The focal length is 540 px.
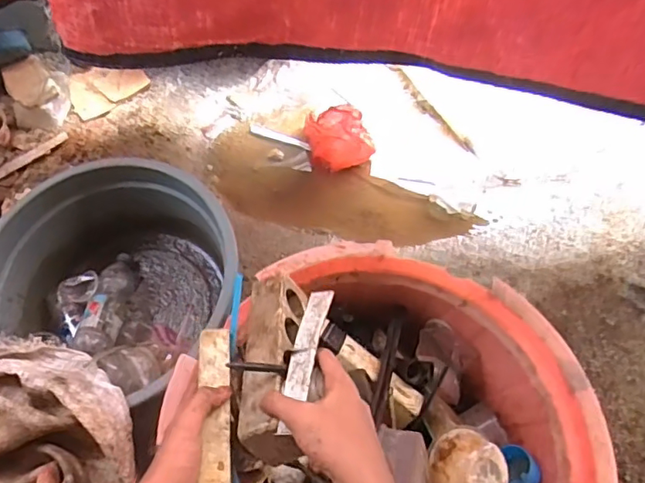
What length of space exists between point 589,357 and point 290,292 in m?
0.778

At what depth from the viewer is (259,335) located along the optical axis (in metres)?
0.543

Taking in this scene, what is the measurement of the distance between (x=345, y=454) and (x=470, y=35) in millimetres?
1071

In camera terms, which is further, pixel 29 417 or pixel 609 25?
pixel 609 25

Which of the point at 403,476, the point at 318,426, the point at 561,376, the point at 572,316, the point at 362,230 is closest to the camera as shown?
the point at 318,426

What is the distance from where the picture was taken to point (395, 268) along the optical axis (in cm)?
78.8

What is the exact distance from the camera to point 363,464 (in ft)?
1.262

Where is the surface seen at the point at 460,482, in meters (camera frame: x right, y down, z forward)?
(0.173, 0.304, 0.698)

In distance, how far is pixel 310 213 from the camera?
1286mm

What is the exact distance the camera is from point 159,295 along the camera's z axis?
1.039m

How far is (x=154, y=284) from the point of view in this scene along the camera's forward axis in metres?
1.054

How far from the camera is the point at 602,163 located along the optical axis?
1452mm

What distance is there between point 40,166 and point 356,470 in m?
1.192

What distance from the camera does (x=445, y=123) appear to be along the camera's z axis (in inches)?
61.73

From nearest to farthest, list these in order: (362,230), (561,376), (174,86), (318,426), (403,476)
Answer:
1. (318,426)
2. (403,476)
3. (561,376)
4. (362,230)
5. (174,86)

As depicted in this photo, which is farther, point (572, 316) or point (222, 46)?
point (222, 46)

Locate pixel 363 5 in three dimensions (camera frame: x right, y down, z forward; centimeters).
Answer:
(8.9, -52.3, 120.8)

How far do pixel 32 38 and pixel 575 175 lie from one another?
1456 millimetres

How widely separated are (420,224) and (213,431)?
923 mm

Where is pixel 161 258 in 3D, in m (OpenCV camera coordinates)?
(-0.327, 0.034, 1.084)

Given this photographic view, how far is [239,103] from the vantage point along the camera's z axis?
4.796 feet

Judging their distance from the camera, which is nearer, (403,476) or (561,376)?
(403,476)

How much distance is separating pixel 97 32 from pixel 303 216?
61.0 cm
